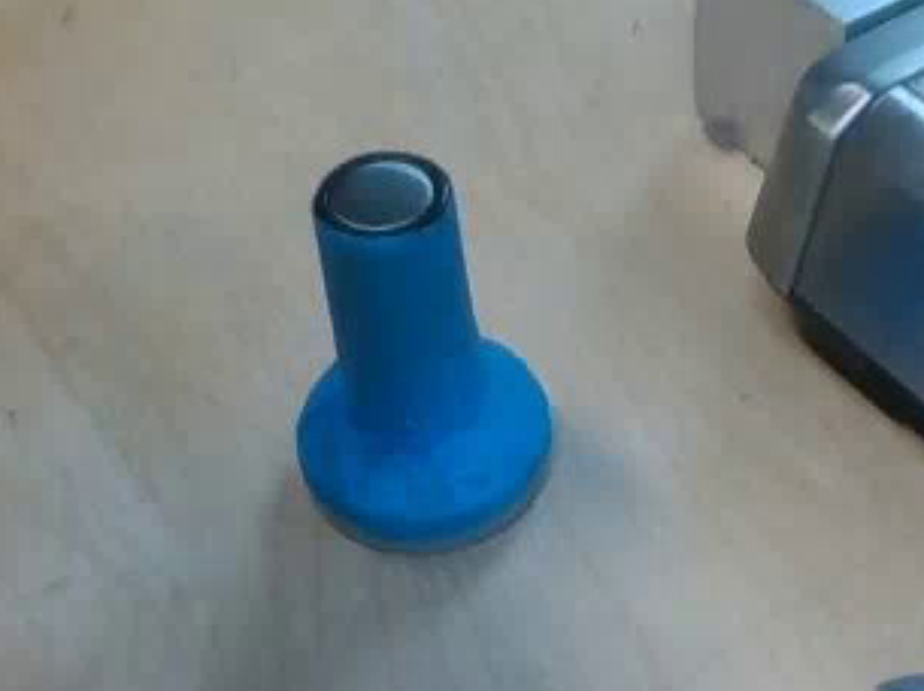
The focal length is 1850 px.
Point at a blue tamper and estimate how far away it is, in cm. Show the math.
Position in the image: (425, 425)
Endpoints: (424, 159), (424, 550)
Apparent size = 550 - 159 = 391 px
Physical size ~ 7.4 cm
Distance from the camera = focal length * physical size / apparent size = 1850 * 7.4 / 391 = 35.0 cm
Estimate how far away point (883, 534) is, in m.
0.35
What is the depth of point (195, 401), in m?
0.39
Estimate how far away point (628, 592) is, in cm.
34.6
